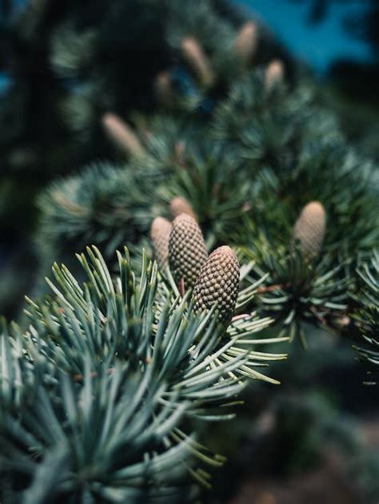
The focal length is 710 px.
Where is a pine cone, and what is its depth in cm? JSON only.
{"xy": [218, 283], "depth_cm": 39.0}
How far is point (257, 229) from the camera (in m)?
0.531
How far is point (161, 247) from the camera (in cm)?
47.0
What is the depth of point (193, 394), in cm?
34.8
